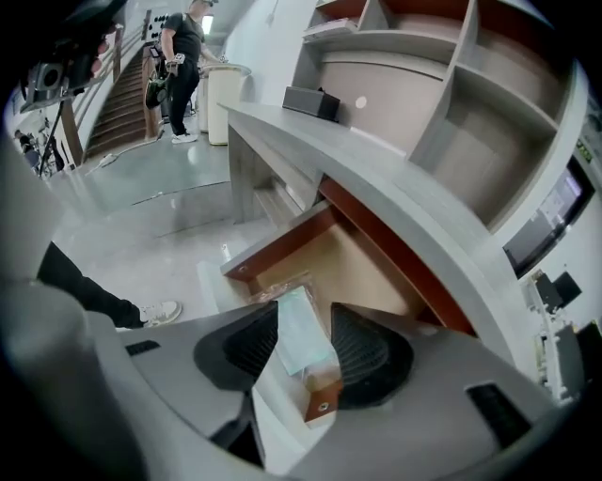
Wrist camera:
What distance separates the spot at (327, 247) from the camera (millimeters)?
about 190 mm
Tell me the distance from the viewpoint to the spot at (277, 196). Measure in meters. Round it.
about 0.78 m
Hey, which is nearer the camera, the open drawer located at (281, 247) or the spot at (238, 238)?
the open drawer located at (281, 247)
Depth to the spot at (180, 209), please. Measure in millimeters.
about 641 mm
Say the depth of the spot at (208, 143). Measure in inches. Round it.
about 43 in
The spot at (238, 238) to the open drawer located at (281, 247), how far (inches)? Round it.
about 29 in
